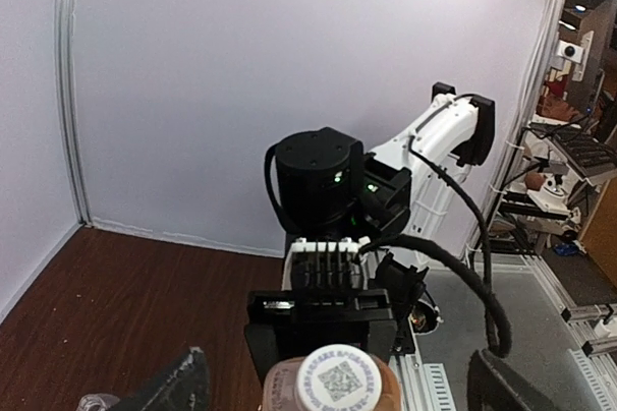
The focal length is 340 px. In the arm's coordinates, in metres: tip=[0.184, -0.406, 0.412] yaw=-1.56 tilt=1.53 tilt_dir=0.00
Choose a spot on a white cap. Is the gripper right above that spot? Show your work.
White cap: pixel (338, 377)
Where the gripper would land: (332, 395)
Offset right in the picture ≈ 0.002 m
Offset up in the picture ≈ 0.006 m
Picture right, in the arm's axes = (cos(yaw), sin(yaw)) = (cos(-1.56), sin(-1.56)) = (0.011, -1.000)
Picture up, in the arm's axes = (-sin(yaw), cos(yaw)) = (1.000, 0.011)
Move = offset right × picture right + offset up × picture up = 0.002 × (0.011, -1.000) + 0.006 × (1.000, 0.011) = (0.006, -0.002) m
New position = tip + move = (0.184, -0.406) + (0.006, -0.002) = (0.190, -0.408) m
Length of the move = √(0.006² + (-0.002)²) = 0.006 m
Lined up (within 0.02 m)? 0.006 < 0.02, so yes
